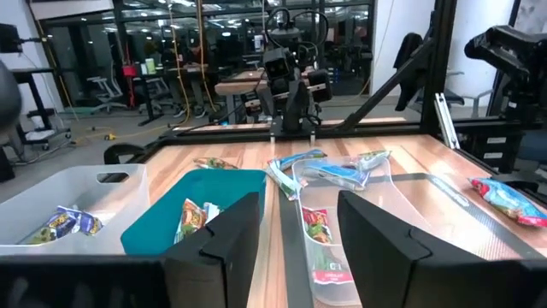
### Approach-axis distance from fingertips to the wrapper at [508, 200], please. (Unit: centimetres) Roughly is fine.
25 centimeters

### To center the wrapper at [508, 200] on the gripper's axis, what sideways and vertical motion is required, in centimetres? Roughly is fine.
Right 32 centimeters; down 14 centimeters

